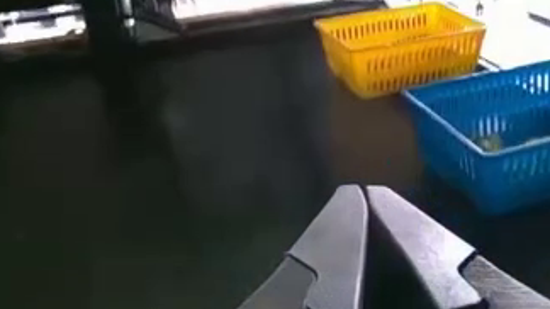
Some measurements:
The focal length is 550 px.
Query: If you stretched a string from pixel (309, 280) straight to pixel (7, 124), how long would it be (cm)? Digits only.
Result: 57
Query: What is the depth value of pixel (394, 264) (cm)? Digits only.
Result: 8
Query: Depth to pixel (192, 247), please. Measure in cm. Digits only.
Result: 36
Query: nearer the camera? pixel (401, 187) or pixel (131, 143)
Result: pixel (401, 187)
Query: What's the z-distance of pixel (7, 124) from the camera (cm)? Digits only.
Result: 57
Query: Depth estimate for pixel (309, 280), please. Measure in cm. Digits only.
Result: 7
